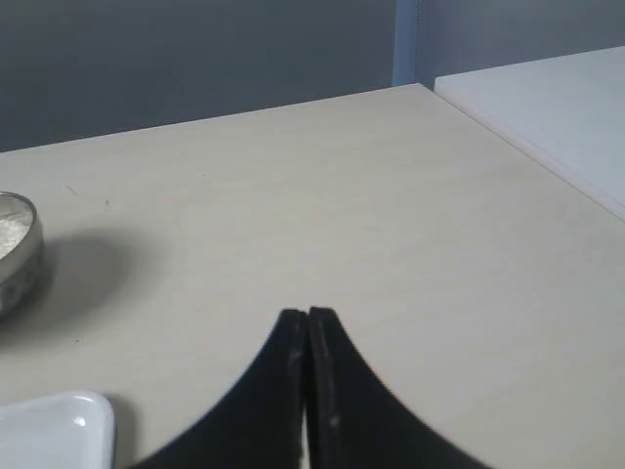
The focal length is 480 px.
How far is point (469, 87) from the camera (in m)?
0.667
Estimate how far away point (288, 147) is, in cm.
57.6
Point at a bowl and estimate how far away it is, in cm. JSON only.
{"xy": [22, 248], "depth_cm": 33.9}
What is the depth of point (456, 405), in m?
0.291
